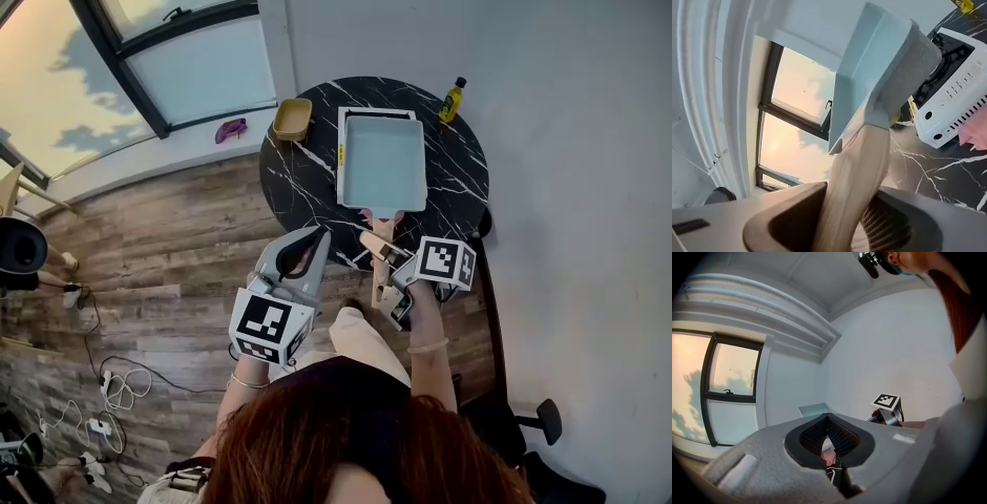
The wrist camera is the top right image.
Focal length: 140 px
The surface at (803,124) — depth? Roughly 1.831 metres.
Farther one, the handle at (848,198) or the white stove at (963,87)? The white stove.
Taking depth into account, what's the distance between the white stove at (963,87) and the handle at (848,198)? Roughly 0.318 metres.
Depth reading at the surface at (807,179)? Roughly 2.822 metres.
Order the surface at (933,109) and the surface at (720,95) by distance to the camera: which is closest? The surface at (933,109).
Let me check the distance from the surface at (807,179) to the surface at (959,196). Roughly 2.894 metres.
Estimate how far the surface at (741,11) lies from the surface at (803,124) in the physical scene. Roughly 1.404 metres.
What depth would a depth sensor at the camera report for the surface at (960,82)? Roughly 0.214 metres.
